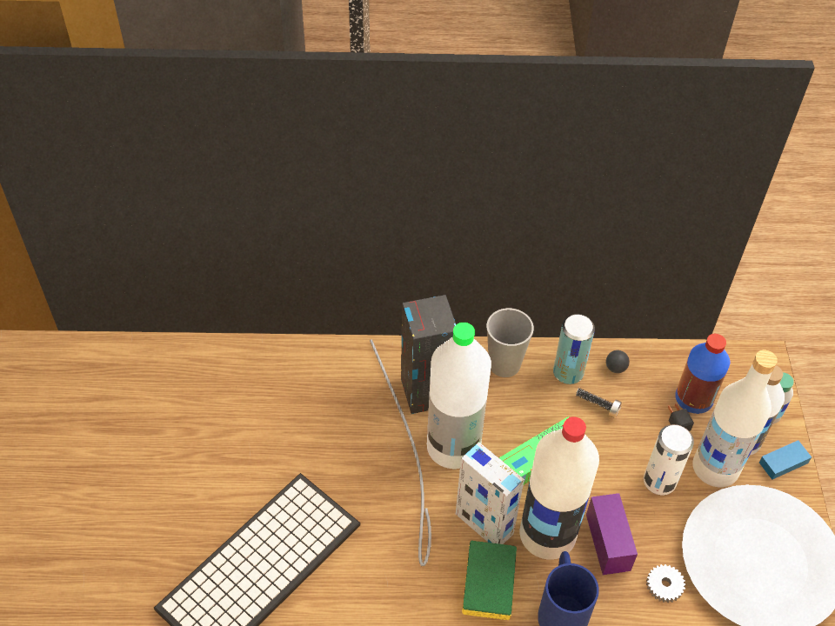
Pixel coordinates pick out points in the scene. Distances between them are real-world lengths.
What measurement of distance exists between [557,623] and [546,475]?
0.225 meters

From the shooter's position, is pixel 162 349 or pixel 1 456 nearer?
pixel 1 456

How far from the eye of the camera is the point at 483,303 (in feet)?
7.747

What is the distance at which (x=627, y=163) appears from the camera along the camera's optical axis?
2033 mm

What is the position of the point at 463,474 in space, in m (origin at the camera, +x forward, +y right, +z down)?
(1.623, 0.067, 0.236)

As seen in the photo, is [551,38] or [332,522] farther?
[551,38]

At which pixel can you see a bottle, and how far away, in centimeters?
(703, 375), 177.1 centimeters

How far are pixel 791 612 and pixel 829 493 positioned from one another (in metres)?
1.175

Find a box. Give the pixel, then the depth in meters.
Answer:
(488, 495), 1.602 meters

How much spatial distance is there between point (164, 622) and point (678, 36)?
2.567m

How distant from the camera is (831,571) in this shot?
1.671m

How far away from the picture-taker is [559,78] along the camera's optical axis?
6.156ft

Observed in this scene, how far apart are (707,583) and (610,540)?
162mm

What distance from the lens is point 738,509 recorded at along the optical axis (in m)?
1.737

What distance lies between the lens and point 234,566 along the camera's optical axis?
1.656 m

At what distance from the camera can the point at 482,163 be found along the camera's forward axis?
203.4 centimetres

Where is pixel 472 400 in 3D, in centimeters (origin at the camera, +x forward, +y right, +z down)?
(163.0, 8.1, 12.8)

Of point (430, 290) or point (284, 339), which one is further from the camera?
point (430, 290)

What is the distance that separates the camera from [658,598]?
5.418 ft
